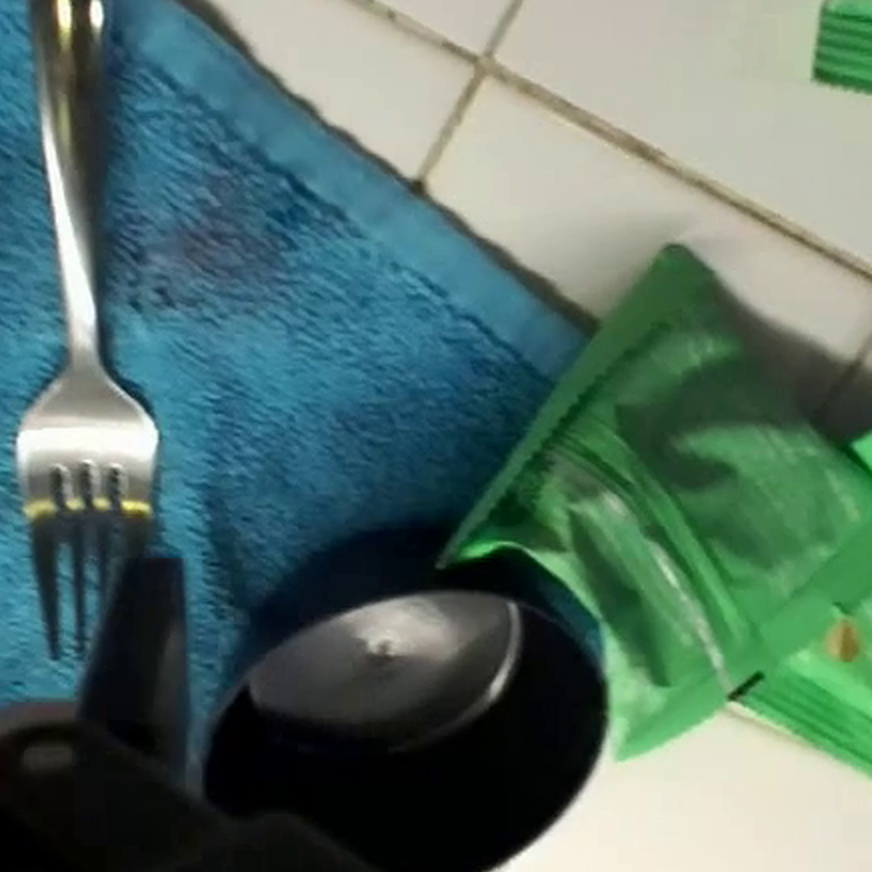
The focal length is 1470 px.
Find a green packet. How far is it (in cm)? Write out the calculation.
Position in the image: (675, 497)
Edges: (556, 391), (788, 650)
Span in the image = sqrt((788 - 556)^2 + (650 - 391)^2) = 348 px
Physical span ≈ 7.1 cm
Distance = focal length * physical span / span in the image = 1470 * 7.1 / 348 = 30.0 cm
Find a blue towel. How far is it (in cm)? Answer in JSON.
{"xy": [339, 351], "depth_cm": 31.3}
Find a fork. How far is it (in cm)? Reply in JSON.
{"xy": [89, 427], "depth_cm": 31.3}
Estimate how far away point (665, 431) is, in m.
0.30
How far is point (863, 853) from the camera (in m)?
0.39
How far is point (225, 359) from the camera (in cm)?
31.1
